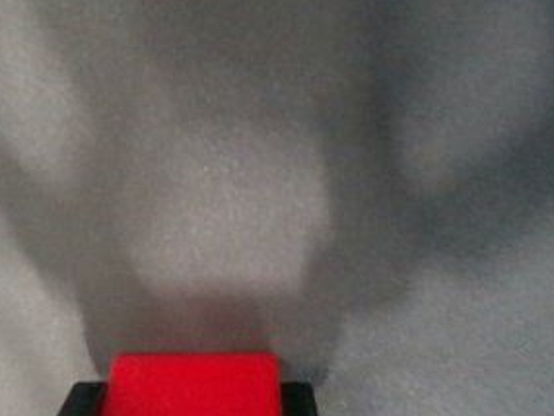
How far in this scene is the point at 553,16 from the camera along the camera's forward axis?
117 millimetres

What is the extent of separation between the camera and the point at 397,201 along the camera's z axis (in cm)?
13.6

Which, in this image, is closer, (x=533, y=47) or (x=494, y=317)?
(x=533, y=47)

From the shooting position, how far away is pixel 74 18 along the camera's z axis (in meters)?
0.11

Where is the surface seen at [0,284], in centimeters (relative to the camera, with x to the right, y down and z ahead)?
(-5.4, 1.5, 14.6)

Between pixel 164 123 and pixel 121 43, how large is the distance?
0.051ft

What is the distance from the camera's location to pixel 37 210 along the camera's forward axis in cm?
13.5

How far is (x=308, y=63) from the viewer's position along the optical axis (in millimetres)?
120

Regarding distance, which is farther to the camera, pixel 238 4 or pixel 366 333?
pixel 366 333

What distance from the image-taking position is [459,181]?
5.28 inches

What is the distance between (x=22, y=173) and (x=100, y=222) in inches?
0.66

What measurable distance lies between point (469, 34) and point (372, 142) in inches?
0.94

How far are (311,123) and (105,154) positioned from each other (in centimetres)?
3.6

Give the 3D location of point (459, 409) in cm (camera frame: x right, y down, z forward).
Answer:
(3.9, 4.4, 16.9)

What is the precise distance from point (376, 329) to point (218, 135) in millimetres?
54

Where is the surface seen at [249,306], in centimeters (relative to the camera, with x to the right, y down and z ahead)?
(-0.6, 1.9, 15.0)

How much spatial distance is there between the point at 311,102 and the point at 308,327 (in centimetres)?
5.1

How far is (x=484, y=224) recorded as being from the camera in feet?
0.46

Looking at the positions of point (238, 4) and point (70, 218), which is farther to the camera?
point (70, 218)

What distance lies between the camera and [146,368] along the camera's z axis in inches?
6.05

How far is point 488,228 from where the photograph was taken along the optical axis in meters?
0.14
